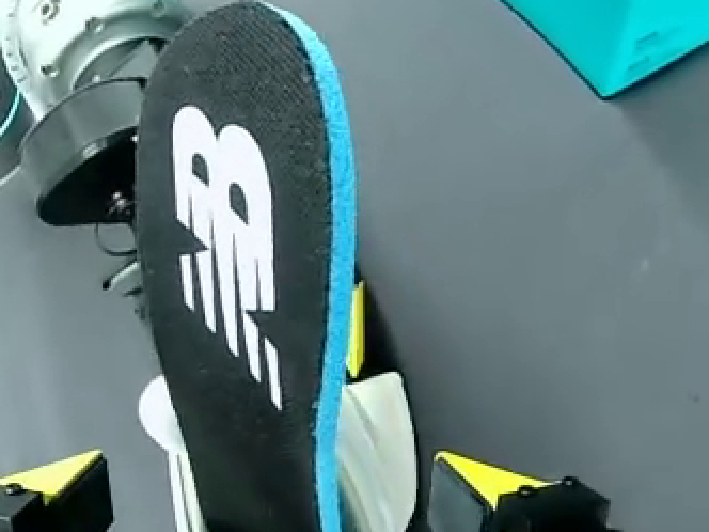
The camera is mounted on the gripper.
Of the spot at pixel [396, 118] and the spot at pixel [605, 210], the more remote from the camera is the spot at pixel [396, 118].
Looking through the camera, the spot at pixel [24, 206] is about 348 millimetres away.
In this image, the spot at pixel [80, 229] is behind the spot at pixel [468, 298] by roughly 92 millimetres.
The depth of the spot at pixel [451, 285] is 223 millimetres.
distance from the spot at pixel [605, 210] to the spot at pixel [451, 285] is roughly 94 millimetres
The image puts the spot at pixel [558, 270] at a depth of 209 millimetres.
